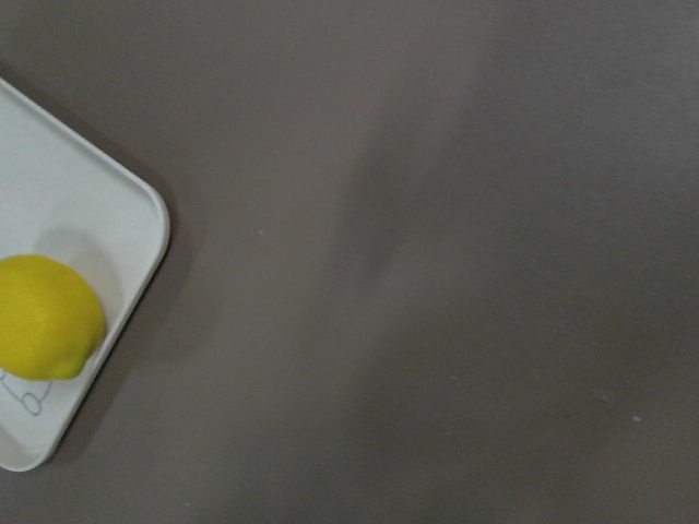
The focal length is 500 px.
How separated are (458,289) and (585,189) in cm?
8.2

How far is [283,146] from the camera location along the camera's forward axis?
0.30m

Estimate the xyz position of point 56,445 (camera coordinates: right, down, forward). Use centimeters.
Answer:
(-20.5, 12.9, 35.0)

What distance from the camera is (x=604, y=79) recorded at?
0.25 meters

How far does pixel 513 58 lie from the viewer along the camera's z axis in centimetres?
26.6

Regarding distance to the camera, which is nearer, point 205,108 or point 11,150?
point 205,108

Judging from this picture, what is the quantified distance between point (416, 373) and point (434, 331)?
0.03m

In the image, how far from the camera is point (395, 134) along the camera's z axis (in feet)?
0.93

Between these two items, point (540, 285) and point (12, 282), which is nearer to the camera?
point (540, 285)

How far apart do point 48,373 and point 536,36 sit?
33.6 centimetres

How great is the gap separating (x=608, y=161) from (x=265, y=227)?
0.19 m

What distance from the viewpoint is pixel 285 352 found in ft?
0.99

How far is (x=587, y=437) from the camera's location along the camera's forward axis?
25.2 centimetres

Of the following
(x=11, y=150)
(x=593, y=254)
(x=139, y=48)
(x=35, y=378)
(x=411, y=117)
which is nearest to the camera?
(x=593, y=254)

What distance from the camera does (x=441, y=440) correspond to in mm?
274

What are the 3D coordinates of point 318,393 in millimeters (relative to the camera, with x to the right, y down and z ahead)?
(-19, 78, 295)

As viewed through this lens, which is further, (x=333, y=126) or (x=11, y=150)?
(x=11, y=150)

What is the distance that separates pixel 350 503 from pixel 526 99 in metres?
0.24

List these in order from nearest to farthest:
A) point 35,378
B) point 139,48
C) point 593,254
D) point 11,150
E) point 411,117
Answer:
point 593,254 < point 411,117 < point 35,378 < point 139,48 < point 11,150

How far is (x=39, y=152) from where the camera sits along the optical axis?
14.20 inches

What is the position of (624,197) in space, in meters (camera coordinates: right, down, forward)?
(0.135, -0.031, 0.249)

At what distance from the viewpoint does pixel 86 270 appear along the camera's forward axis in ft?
1.13

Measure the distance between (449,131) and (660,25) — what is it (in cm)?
11.1
